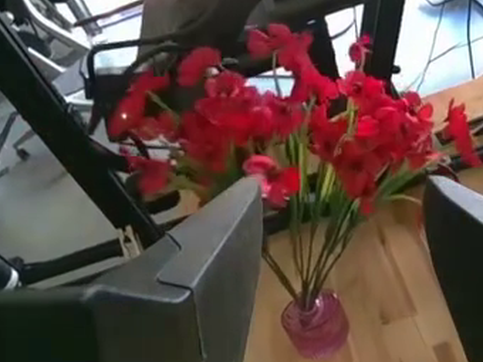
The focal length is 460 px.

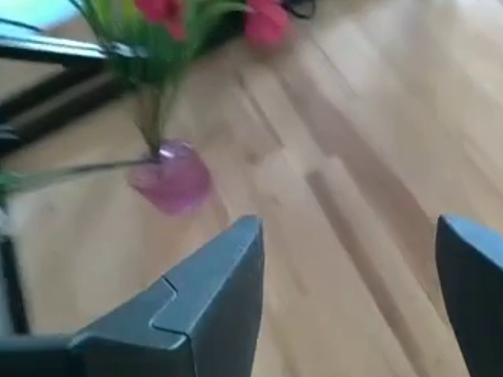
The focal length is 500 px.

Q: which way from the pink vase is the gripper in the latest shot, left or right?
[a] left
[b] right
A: b
